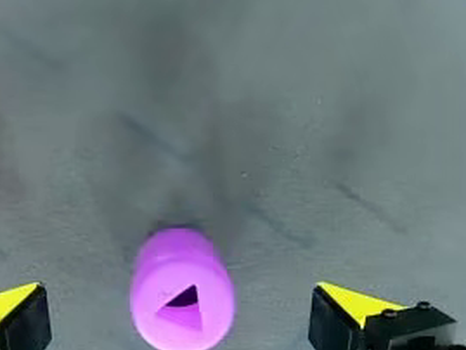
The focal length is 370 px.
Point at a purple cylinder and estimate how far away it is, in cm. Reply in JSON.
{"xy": [181, 295], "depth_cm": 10.2}
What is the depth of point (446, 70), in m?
0.17
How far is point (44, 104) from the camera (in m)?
0.15
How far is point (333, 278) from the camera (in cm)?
15.7
